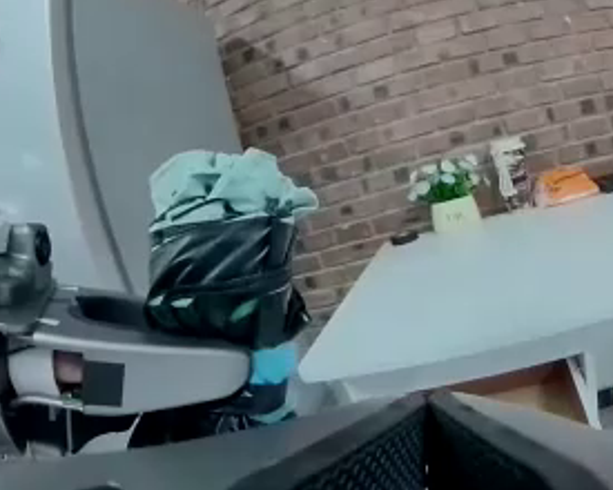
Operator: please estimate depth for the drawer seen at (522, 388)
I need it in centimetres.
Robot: I'd say 42.9 centimetres.
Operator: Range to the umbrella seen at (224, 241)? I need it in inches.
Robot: Somewhere near 6.5 inches.
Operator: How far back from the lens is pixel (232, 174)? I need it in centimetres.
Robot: Around 16.3 centimetres.
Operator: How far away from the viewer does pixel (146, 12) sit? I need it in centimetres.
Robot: About 65.2 centimetres from the camera.
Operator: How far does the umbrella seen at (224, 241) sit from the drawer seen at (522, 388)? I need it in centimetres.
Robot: Around 50.1 centimetres, point to point.
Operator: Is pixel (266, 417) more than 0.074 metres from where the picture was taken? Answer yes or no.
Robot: Yes.
